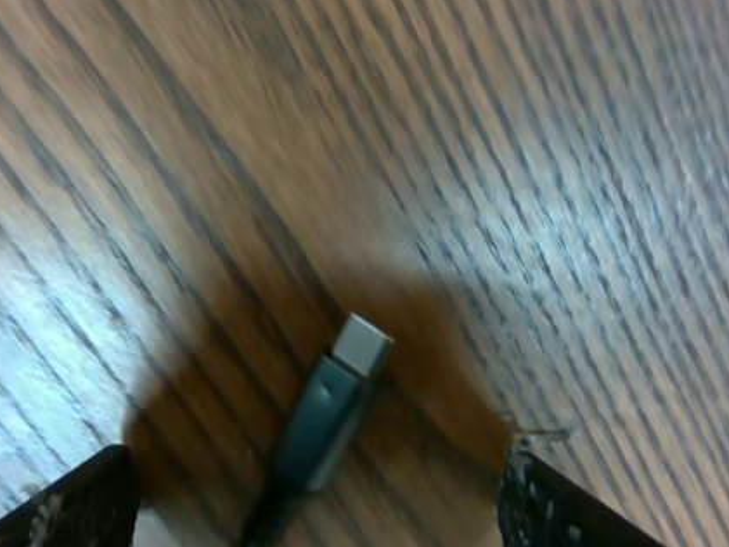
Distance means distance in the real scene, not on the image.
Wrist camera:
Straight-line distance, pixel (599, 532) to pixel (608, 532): 0.001 meters.
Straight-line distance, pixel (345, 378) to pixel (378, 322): 0.010 meters.
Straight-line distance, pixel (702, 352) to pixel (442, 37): 0.066 meters.
